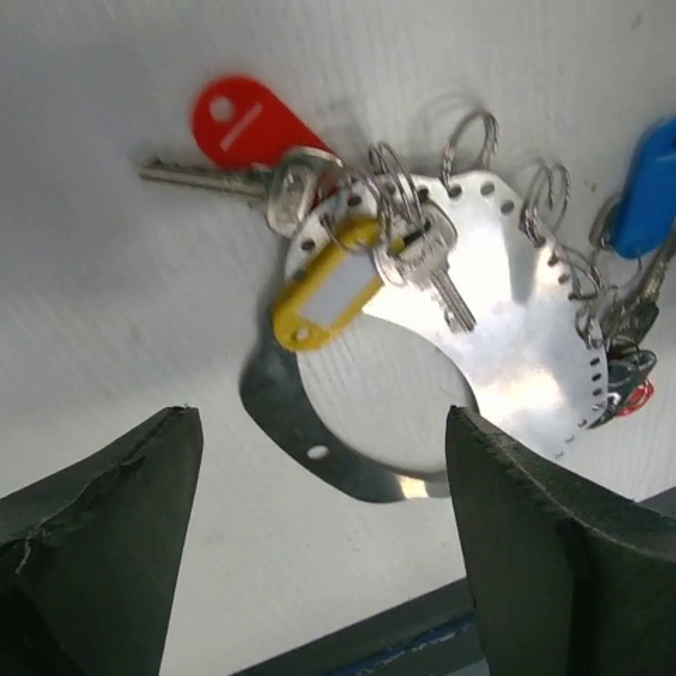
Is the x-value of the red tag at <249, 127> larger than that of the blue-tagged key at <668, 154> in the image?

no

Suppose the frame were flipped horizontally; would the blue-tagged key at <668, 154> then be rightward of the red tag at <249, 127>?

no

